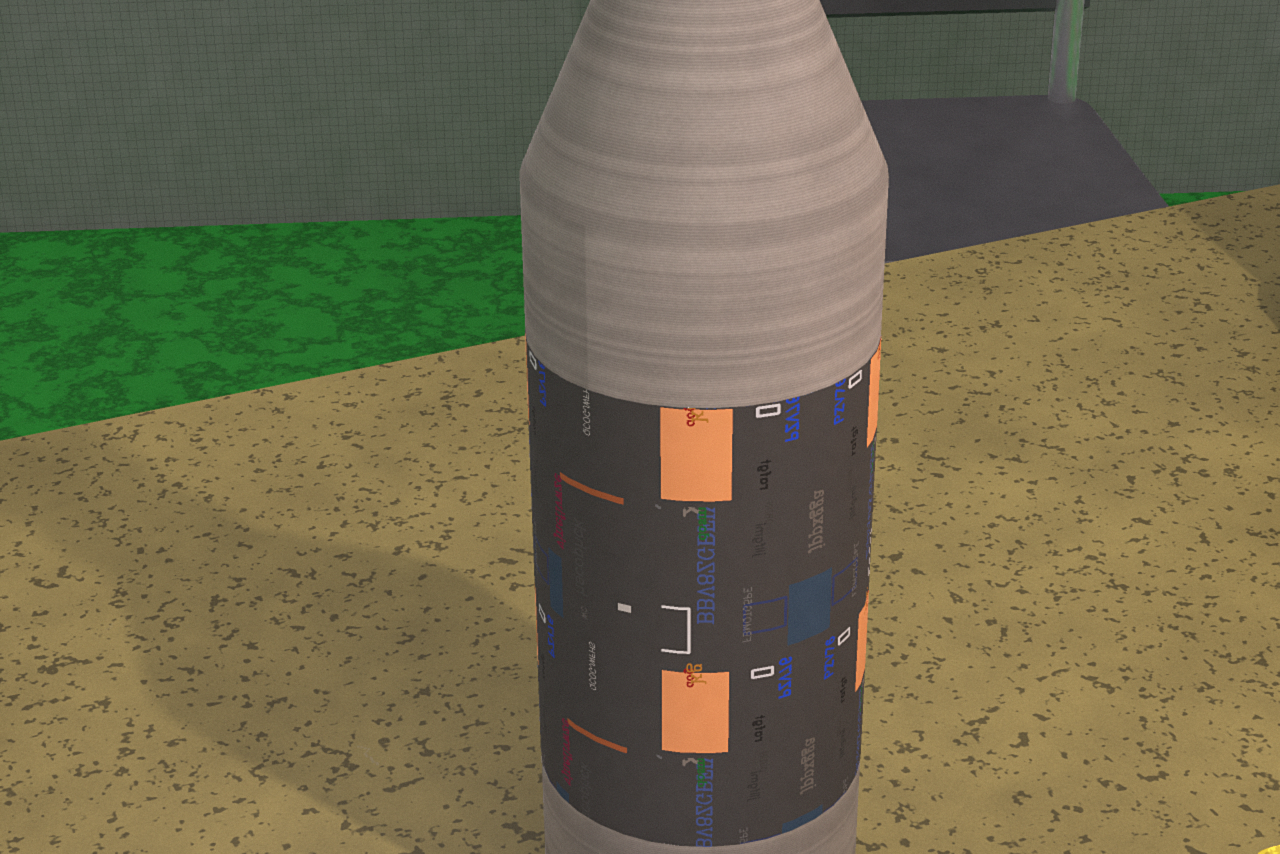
Can you tell how far the spot at pixel (550,515) is from the camera, in centimetres?
Answer: About 45.3 centimeters.
Tell me if the spot at pixel (677,853) is nearer to the camera than 20 centimeters. Yes or no?
Answer: No.
Distance, the spot at pixel (458,553) to the spot at pixel (619,394), in centimetres?
Answer: About 24.7 centimeters.
